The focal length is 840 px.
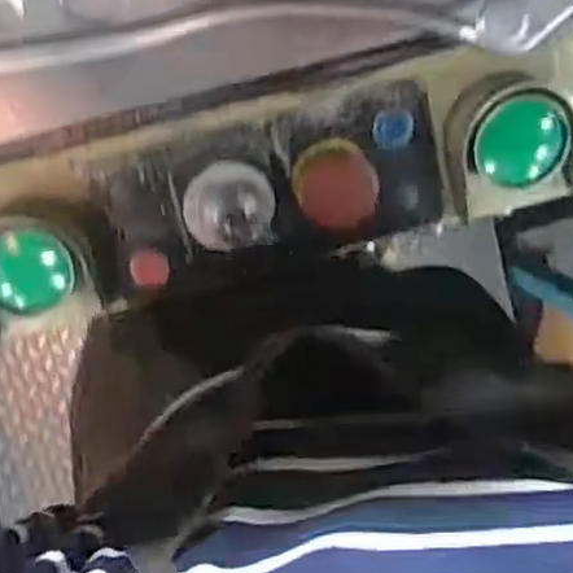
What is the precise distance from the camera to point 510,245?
142.3 cm

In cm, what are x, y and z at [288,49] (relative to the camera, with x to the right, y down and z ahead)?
(0.2, -16.3, 56.7)

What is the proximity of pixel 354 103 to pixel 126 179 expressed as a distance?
0.18m

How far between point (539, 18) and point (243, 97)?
0.666 feet

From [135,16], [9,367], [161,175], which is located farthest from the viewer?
[9,367]

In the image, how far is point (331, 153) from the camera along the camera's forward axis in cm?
61.6

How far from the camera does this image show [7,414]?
0.87 meters

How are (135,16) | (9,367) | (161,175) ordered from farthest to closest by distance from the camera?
1. (9,367)
2. (161,175)
3. (135,16)

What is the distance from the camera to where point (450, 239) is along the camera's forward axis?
138.5cm

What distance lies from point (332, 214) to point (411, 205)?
0.08 m

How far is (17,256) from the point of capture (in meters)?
0.65

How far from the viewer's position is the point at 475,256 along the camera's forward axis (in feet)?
4.62

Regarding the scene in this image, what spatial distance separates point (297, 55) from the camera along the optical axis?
57.1cm

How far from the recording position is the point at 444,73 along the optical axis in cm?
61.6

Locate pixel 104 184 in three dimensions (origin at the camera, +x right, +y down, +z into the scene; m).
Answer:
(-0.136, -0.076, 0.612)

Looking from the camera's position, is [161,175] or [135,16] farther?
[161,175]

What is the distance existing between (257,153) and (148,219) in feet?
0.32

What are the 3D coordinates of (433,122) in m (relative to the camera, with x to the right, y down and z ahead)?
(0.110, -0.123, 0.629)

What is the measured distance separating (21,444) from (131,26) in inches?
20.39

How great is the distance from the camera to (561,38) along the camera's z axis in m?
0.62

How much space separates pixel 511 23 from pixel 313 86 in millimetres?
140

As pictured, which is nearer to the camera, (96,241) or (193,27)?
(193,27)

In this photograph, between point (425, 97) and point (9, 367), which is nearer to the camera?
point (425, 97)
